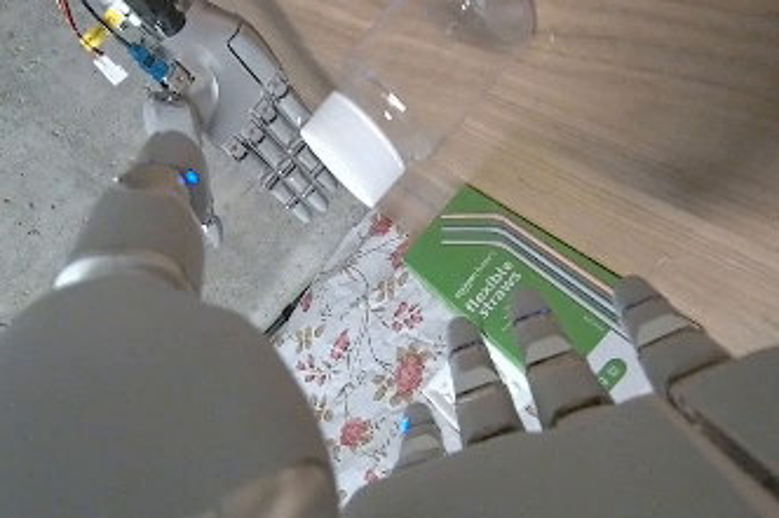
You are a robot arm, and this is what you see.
Q: How wide must the gripper open to fit around the white cap at [346, 137]? Reply in plain English.
A: Edge to edge, the white cap at [346, 137] spans 0.021m.
